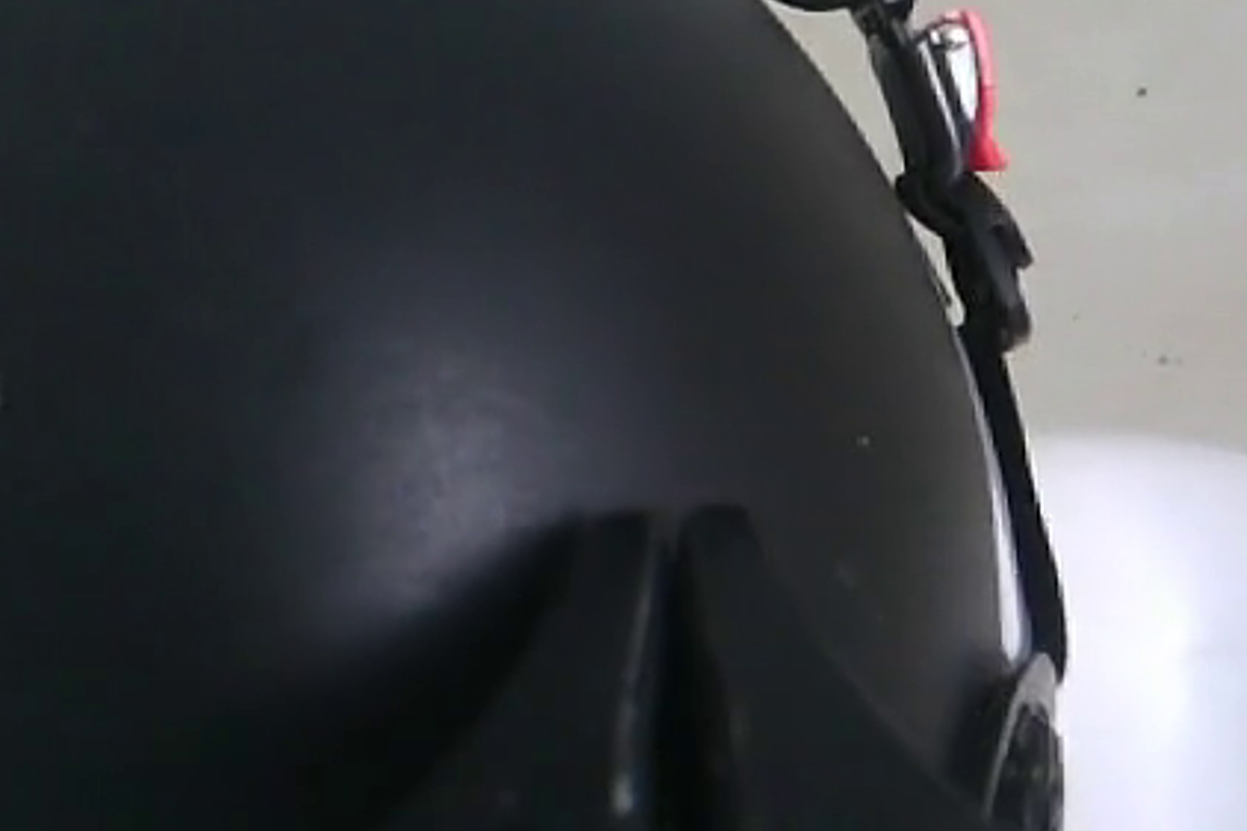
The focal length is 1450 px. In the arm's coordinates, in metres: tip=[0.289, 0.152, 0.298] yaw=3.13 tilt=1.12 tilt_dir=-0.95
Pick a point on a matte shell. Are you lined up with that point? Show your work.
Matte shell: pixel (264, 173)
Where the gripper would land if lowered vertically: (662, 618)
Gap right in the image ≈ 0.002 m
Gap up in the image ≈ 0.026 m
Image right, in the arm's axes = (cos(yaw), sin(yaw)) = (cos(3.13), sin(3.13)) = (-1.000, 0.012)
Image up, in the arm's axes = (-sin(yaw), cos(yaw)) = (-0.012, -1.000)
Move = gap right · image right + gap up · image up = 0.002 · (-1.000, 0.012) + 0.026 · (-0.012, -1.000) = (-0.002, -0.026) m
Target = tip + move = (0.289, 0.152) + (-0.002, -0.026) = (0.287, 0.126) m
Distance to move = √((-0.002)² + (-0.026)²) = 0.026 m
Lined up (within 0.02 m)? 0.026 ≥ 0.02, so no
